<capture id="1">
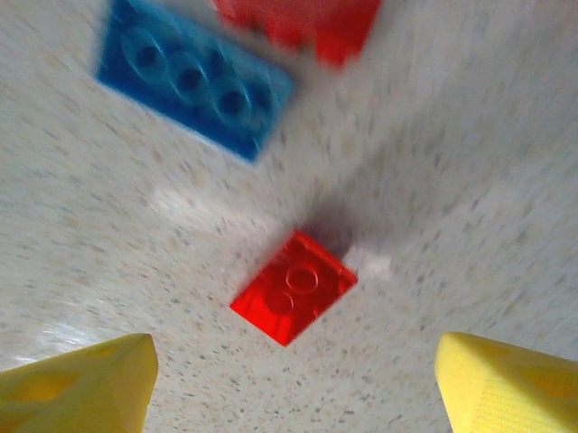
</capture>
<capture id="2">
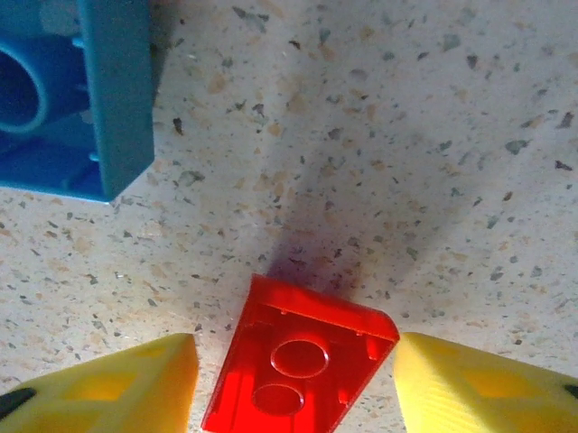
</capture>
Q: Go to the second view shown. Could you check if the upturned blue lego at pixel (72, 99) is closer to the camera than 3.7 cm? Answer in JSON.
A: {"result": false}
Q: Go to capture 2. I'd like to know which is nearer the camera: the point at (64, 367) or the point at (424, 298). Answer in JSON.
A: {"result": "point at (424, 298)"}
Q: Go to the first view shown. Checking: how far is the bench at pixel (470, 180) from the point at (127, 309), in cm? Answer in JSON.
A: {"result_cm": 18.3}
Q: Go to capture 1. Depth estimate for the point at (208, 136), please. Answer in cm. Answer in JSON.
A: {"result_cm": 12.2}
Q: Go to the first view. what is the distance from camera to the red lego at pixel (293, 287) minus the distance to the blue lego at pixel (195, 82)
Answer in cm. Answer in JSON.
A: {"result_cm": 2.7}
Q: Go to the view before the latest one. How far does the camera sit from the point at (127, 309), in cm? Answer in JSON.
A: {"result_cm": 19.6}
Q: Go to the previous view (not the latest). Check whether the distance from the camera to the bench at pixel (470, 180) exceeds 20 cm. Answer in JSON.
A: {"result": false}
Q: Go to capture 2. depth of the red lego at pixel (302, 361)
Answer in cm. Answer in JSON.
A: {"result_cm": 7.8}
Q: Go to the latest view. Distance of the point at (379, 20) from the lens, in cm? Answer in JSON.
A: {"result_cm": 6.4}
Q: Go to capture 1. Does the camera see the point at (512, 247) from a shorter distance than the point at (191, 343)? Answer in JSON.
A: {"result": true}
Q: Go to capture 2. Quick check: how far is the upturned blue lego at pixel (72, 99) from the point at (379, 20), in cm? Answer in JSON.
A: {"result_cm": 5.5}
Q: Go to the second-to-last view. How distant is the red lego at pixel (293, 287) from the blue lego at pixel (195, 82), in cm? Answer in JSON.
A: {"result_cm": 8.5}
